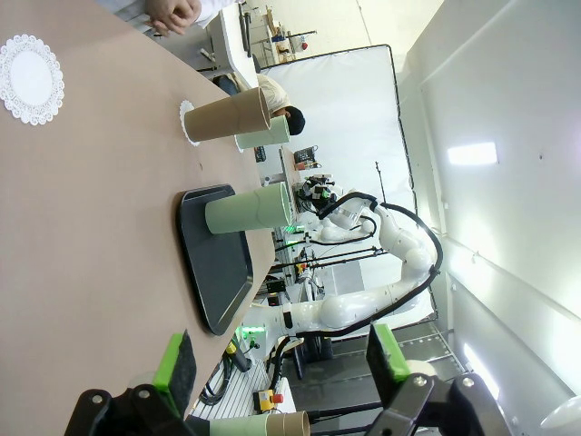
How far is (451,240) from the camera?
3862mm

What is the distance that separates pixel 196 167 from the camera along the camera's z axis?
2.071ft

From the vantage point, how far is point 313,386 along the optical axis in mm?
4003

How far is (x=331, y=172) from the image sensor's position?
144.96 inches

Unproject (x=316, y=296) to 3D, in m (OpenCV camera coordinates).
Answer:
(0.244, 0.669, 2.858)

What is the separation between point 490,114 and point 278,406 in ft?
9.15

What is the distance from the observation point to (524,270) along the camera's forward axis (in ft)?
7.34

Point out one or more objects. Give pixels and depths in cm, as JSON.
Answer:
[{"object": "coaster", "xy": [184, 107], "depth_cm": 60.9}, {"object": "tray", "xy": [219, 263], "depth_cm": 65.5}]

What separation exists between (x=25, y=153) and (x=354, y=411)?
398.4cm

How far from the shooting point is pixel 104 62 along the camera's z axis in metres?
0.35

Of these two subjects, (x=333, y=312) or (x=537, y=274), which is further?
(x=537, y=274)

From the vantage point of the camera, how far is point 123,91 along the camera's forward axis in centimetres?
39.8

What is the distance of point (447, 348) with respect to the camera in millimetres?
3928

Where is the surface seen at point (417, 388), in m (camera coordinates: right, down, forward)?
(0.038, 0.050, 0.085)

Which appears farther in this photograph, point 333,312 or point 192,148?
point 333,312

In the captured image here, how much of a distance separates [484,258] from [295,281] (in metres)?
1.98

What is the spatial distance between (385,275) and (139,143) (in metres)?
3.67

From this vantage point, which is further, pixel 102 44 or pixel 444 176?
pixel 444 176
